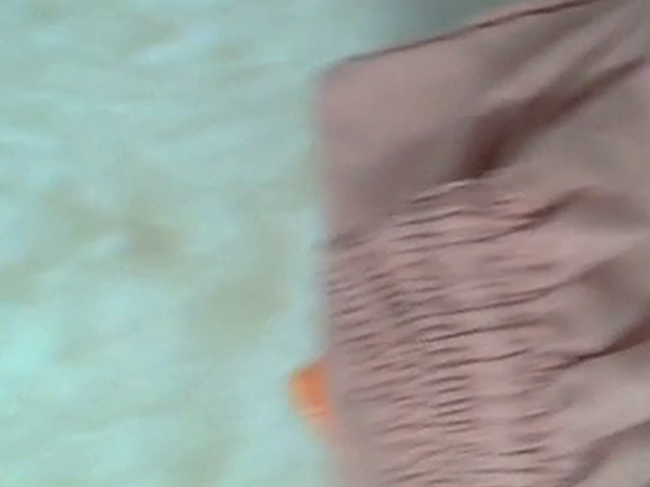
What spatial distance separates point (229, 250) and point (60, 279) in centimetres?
8.9

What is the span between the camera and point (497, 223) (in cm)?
22.7

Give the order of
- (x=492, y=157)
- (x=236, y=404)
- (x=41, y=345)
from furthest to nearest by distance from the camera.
(x=41, y=345), (x=236, y=404), (x=492, y=157)

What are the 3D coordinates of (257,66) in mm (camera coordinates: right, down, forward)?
(-31, -82, 414)

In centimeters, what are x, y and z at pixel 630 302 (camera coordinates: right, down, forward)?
(8.0, 1.5, 22.7)

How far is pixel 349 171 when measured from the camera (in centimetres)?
30.2

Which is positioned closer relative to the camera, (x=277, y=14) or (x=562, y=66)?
(x=562, y=66)

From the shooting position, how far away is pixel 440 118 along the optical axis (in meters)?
0.291

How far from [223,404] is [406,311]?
17.1 centimetres

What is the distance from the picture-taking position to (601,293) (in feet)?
0.741

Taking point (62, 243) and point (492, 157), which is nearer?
point (492, 157)

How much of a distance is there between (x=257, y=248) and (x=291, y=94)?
2.81 inches

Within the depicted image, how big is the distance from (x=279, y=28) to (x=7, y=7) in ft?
0.511

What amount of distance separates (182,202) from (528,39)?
7.60 inches

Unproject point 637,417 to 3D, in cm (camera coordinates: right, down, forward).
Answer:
(7.9, 4.4, 22.1)

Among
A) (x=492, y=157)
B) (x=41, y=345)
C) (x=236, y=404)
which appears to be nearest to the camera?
(x=492, y=157)

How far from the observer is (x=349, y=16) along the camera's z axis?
0.401 m

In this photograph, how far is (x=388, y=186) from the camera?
0.290 metres

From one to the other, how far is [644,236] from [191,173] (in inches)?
9.51

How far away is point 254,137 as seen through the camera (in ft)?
1.342

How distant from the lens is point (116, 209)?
42.9cm

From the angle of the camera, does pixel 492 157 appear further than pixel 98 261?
No

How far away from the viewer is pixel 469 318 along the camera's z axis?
23.3cm
